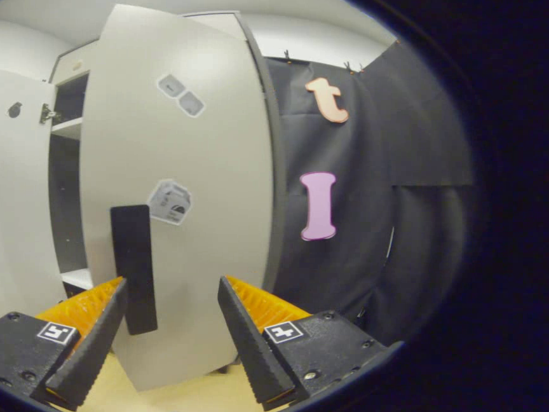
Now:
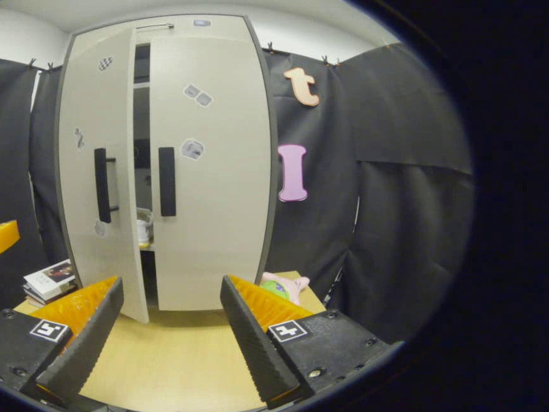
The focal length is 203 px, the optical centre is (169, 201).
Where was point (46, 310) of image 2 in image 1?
on the gripper
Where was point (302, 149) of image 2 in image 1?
[331, 177]
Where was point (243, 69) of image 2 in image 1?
[235, 77]
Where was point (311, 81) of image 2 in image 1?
[336, 92]
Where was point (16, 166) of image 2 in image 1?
hidden
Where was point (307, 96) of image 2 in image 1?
[333, 112]
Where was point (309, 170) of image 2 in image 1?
[338, 201]
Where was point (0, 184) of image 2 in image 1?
hidden
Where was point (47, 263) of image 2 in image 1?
hidden
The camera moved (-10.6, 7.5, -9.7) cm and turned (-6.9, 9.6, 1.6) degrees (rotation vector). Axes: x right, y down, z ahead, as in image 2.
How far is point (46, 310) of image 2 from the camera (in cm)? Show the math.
Match in image 1: it moves with the camera, so can't triangulate
Depth by eye ≈ 8.2 cm
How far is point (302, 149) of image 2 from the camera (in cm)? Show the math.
Match in image 1: (331, 177)
Lens distortion: too large to triangulate
Depth by eye ≈ 79.2 cm
